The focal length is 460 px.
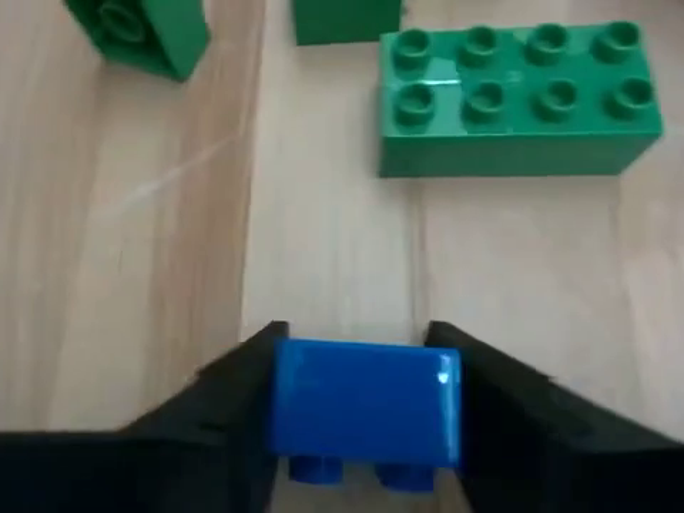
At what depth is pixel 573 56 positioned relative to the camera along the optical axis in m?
0.11

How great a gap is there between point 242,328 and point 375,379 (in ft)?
0.14

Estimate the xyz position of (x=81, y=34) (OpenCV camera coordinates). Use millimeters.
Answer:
(-80, -68, 137)

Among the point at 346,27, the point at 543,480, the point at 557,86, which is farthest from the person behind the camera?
the point at 346,27

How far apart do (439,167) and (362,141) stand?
2.2cm

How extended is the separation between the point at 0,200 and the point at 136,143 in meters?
0.04

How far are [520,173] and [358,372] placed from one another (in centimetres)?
7.0

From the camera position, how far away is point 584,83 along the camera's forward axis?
0.343 feet

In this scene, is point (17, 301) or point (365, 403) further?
point (17, 301)

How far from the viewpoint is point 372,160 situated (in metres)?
0.12

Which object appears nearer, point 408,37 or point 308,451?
point 308,451

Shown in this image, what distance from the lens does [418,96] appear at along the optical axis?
106 millimetres

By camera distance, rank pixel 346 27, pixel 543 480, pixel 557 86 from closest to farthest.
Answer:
pixel 543 480 < pixel 557 86 < pixel 346 27

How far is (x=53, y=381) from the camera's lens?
104mm

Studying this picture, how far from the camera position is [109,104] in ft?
0.42

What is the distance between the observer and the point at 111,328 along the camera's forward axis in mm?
108

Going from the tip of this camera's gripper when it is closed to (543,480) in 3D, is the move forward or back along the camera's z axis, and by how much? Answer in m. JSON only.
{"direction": "back", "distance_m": 0.045}

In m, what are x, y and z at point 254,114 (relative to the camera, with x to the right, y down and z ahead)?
(-0.024, -0.039, 0.126)

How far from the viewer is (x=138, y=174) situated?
12.1cm

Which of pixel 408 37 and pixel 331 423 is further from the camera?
pixel 408 37

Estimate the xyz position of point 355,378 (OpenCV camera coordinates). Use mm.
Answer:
(2, 20, 75)

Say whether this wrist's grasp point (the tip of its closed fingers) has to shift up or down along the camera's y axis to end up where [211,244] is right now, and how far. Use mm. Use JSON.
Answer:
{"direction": "up", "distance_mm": 22}

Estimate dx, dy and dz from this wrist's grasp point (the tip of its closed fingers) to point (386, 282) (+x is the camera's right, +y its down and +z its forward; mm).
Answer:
(5, -13, 0)

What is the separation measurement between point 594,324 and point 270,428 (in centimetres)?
7.6

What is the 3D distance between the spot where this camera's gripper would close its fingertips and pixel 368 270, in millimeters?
16

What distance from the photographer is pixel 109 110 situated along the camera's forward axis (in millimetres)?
128
